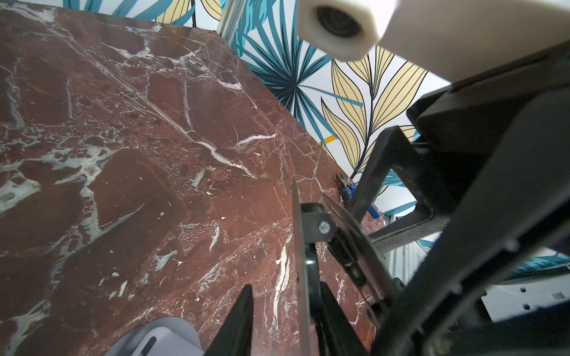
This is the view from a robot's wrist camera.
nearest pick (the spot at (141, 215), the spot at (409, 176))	The spot at (409, 176).
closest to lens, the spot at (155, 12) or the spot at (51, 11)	The spot at (51, 11).
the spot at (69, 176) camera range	8.3 inches.
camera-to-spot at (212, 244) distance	10.1 inches.
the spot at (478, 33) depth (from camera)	2.6 inches.
